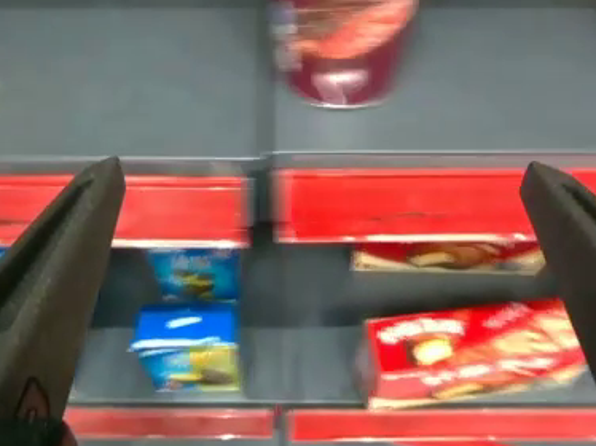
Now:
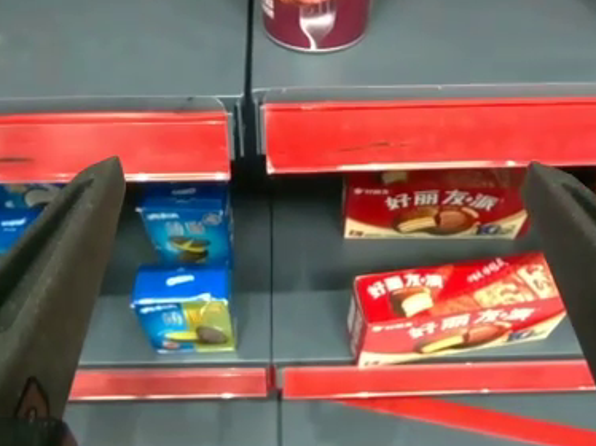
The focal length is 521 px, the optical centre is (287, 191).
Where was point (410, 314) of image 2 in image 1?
[425, 364]
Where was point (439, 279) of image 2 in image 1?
[456, 325]
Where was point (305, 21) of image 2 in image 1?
[330, 76]
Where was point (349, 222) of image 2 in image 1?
[362, 258]
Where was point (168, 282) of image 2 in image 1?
[172, 324]
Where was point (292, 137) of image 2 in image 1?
[307, 205]
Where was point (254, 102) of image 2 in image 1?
[266, 168]
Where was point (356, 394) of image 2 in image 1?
[364, 438]
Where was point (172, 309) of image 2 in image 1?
[175, 352]
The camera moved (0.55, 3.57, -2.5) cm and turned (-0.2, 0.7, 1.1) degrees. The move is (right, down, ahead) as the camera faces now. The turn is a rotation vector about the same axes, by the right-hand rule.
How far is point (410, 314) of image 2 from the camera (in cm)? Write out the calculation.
Match in image 1: (425, 364)
Lens distortion: small
With the camera's turn undone = (425, 364) rotated by (0.2, -0.7, -1.1) degrees = (421, 359)
Parallax in y = 359 - 314 = 45 px
Pixels from centre = 359 - 191 = 168 px
Depth = (focal length × move down - pixels from centre × move ahead) / parallax = (521 × 3.57 - 168 × (-2.5)) / 45 = (1859.97 - (-420)) / 45 = 2279.97 / 45 = 50.7 cm
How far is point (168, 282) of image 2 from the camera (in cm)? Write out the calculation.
Match in image 1: (172, 324)
Lens distortion: small
With the camera's turn undone = (172, 324) rotated by (0.2, -0.7, -1.1) degrees = (168, 325)
Parallax in y = 325 - 282 = 43 px
Pixels from centre = 325 - 191 = 134 px
Depth = (focal length × move down - pixels from centre × move ahead) / parallax = (521 × 3.57 - 134 × (-2.5)) / 43 = (1859.97 - (-335)) / 43 = 2194.97 / 43 = 51.0 cm
